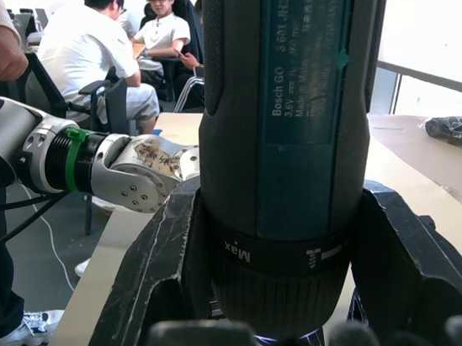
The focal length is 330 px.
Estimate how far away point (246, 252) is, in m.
0.07
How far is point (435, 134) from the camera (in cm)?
61.4
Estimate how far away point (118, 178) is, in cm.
26.7
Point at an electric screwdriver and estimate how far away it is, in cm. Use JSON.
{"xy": [293, 15], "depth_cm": 5.7}
